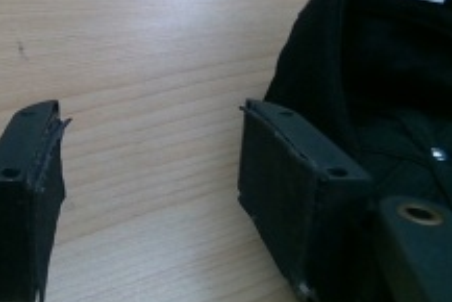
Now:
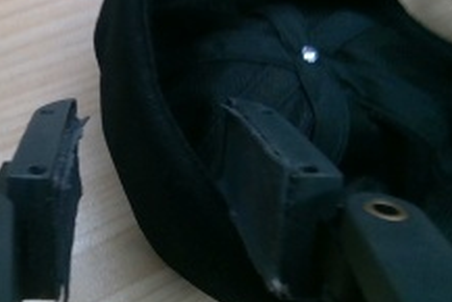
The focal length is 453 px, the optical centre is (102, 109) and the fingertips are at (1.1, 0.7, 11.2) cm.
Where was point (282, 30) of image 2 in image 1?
[412, 130]
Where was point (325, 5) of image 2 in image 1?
[446, 113]
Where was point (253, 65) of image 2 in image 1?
[390, 158]
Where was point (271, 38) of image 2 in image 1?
[404, 136]
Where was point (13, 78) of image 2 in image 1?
[163, 147]
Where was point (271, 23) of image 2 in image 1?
[402, 124]
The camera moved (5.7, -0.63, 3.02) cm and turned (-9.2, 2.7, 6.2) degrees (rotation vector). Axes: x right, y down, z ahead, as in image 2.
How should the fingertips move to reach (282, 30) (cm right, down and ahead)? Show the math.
Match in image 1: (412, 130)
Lens distortion: small
Corrected for the turn = (412, 130) rotated by (9.2, -2.7, -6.2) degrees = (381, 26)
Disparity in x = 381 - 282 = 99 px
Pixels from centre = 381 - 102 = 279 px
Depth = (focal length · move right - pixels from centre · move ahead) / disparity = (453 · 5.7 - 279 · 3.02) / 99 = (2582.1 - 842.58) / 99 = 1739.52 / 99 = 17.6 cm
Right of the camera = (x - centre x) · depth / focal length = (282 - 102) · 17.6 / 453 = 7.0 cm
Down from the camera = (y - centre y) · depth / focal length = (30 - 109) · 17.6 / 453 = -3.1 cm
From the fingertips = (right, down, depth) - fingertips = (7.0, -3.1, 17.6) - (1.1, 0.7, 11.2) = (5.9, -3.8, 6.4) cm
Between the fingers? no
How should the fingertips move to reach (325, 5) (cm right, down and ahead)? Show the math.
Match in image 1: (446, 113)
Lens distortion: small
Corrected for the turn = (446, 113) rotated by (9.2, -2.7, -6.2) degrees = (414, 5)
Disparity in x = 414 - 325 = 89 px
Pixels from centre = 414 - 102 = 312 px
Depth = (focal length · move right - pixels from centre · move ahead) / disparity = (453 · 5.7 - 312 · 3.02) / 89 = (2582.1 - 942.24) / 89 = 1639.86 / 89 = 18.4 cm
Right of the camera ≈ 9.2 cm
Down from the camera ≈ -4.3 cm
From the fingertips = (right, down, depth) - fingertips = (9.2, -4.3, 18.4) - (1.1, 0.7, 11.2) = (8.1, -5.0, 7.2) cm
Between the fingers? no
